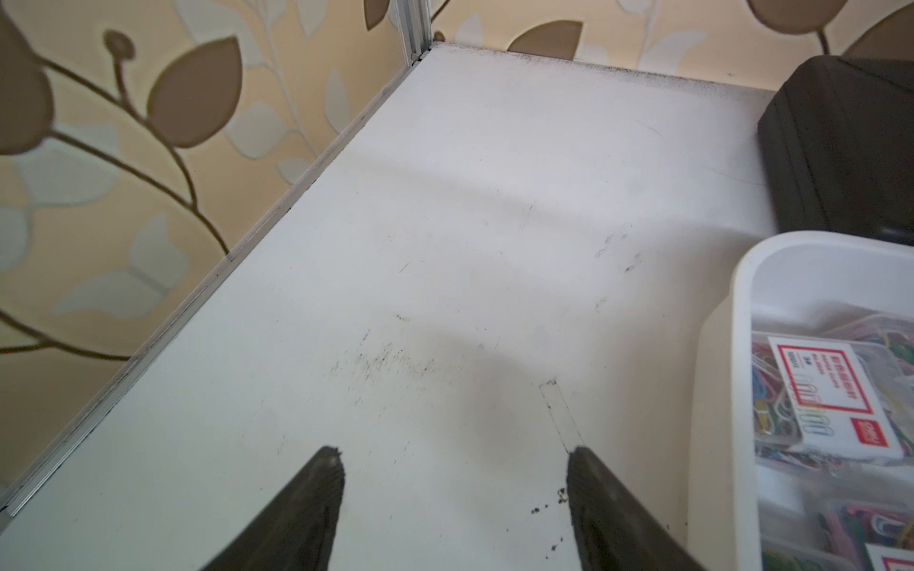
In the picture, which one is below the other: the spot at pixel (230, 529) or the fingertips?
The spot at pixel (230, 529).

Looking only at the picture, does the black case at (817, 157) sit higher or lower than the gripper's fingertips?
Higher.

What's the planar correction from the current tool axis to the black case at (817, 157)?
25.9 centimetres right, then 6.1 centimetres up.

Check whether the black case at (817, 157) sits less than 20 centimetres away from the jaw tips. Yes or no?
No.

